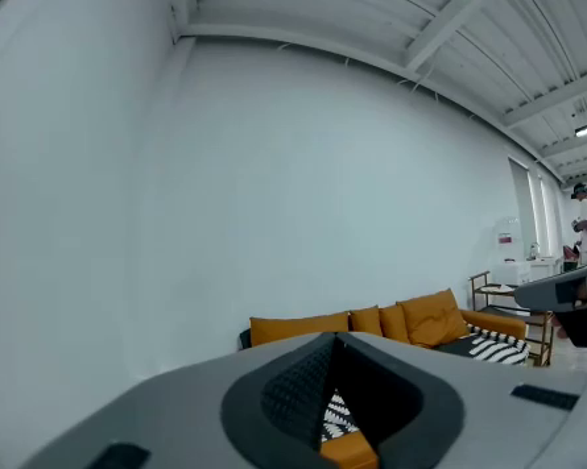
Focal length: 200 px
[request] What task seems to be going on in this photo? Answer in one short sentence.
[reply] No clear task is visible; the gripper isn't obviously holding anything and mostly faces a blank wall and some seating.
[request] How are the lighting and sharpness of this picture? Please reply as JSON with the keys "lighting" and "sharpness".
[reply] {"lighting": "fairly even, with a cool tint", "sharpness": "somewhat soft"}
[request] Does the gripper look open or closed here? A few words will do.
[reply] Mostly closed, with a narrow gap
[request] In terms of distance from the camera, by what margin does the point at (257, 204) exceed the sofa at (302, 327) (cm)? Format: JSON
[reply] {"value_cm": 19.7}
